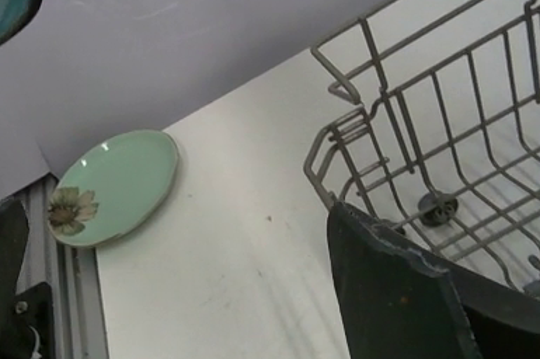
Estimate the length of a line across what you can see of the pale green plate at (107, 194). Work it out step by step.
Physical size ≈ 19.4 cm
Edge pixels: (61, 240), (166, 135)
Size in the image = √((166 − 61)² + (240 − 135)²) = 148 px
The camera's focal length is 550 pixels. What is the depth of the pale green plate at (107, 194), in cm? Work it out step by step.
Depth = focal length × physical size ÷ size in the image = 550 × 19.4 ÷ 148 = 72.1 cm
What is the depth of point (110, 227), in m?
0.686
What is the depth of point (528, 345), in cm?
6.1
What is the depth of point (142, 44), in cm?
75.8
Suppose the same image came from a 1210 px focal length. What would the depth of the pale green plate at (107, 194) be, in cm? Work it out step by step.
Depth = focal length × physical size ÷ size in the image = 1210 × 19.4 ÷ 148 = 158.6 cm
